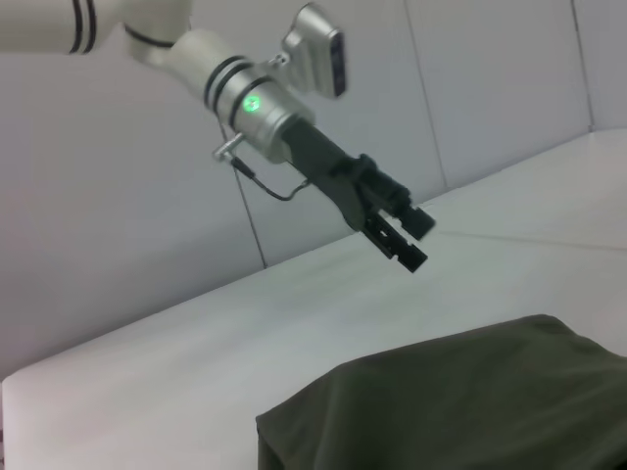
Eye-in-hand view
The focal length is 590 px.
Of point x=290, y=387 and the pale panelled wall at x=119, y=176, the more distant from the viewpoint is the pale panelled wall at x=119, y=176.
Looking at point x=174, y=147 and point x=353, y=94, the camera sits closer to point x=174, y=147.
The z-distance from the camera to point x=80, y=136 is 809 millimeters.
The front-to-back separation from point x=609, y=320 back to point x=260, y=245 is 476 millimeters.
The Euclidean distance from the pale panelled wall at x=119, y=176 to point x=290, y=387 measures 466 millimeters.
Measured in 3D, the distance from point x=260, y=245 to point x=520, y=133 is 600 millimeters.
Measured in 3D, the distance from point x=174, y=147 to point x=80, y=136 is 127 millimeters.
